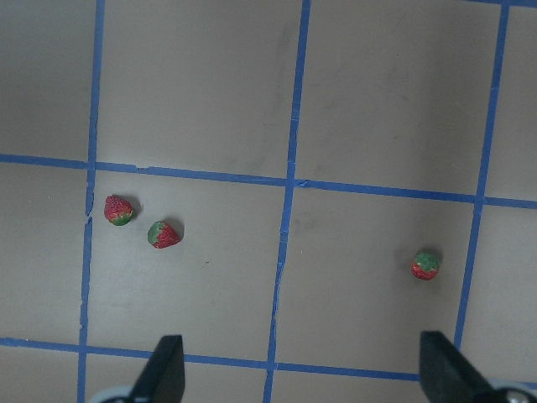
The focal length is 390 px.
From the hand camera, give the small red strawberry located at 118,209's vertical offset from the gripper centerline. It's 1.9 cm up.
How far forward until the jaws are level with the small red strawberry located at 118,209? 30.0 cm or so.
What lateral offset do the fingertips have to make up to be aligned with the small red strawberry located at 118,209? Close to 19.3 cm to the left.
